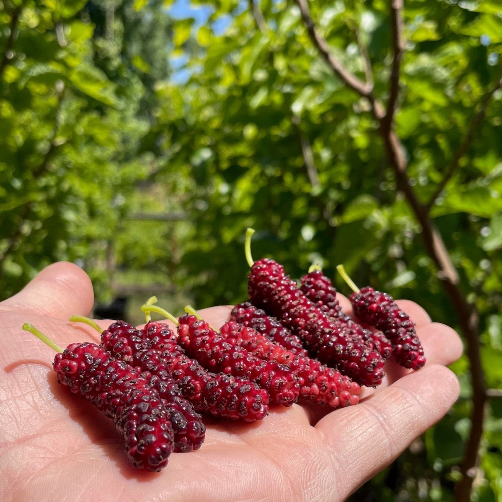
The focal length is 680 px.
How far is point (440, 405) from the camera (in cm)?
18.0
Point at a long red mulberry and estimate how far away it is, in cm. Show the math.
Location: (298, 366)
Endpoints: (223, 324), (357, 402)
Span in pixels = √((357 − 223)² + (402 − 324)²) = 155 px
Real span ≈ 4.1 cm
Depth = focal length × real span / span in pixels = 680 × 4.1 / 155 = 18.0 cm
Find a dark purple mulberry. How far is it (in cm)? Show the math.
Location: (120, 401)
Endpoints: (70, 345), (168, 456)
Span in pixels = √((168 − 70)² + (456 − 345)²) = 148 px
Real span ≈ 3.4 cm
Depth = focal length × real span / span in pixels = 680 × 3.4 / 148 = 15.6 cm
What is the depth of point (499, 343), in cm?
23.1
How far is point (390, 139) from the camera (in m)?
0.218
